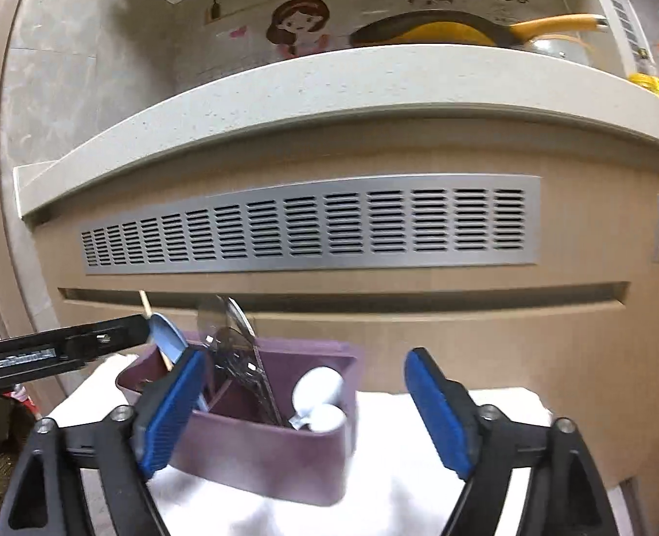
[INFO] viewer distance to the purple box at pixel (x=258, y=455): 16.6 cm
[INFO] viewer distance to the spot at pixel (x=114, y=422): 6.2 cm
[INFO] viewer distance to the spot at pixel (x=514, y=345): 25.4 cm
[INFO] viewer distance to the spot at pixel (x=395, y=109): 20.4 cm
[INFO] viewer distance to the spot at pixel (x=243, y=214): 26.9 cm
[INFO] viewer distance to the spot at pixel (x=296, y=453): 15.8 cm
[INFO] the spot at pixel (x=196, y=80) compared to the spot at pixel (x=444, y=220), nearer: The spot at pixel (x=444, y=220)
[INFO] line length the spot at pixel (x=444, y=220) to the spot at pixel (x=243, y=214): 18.0 cm
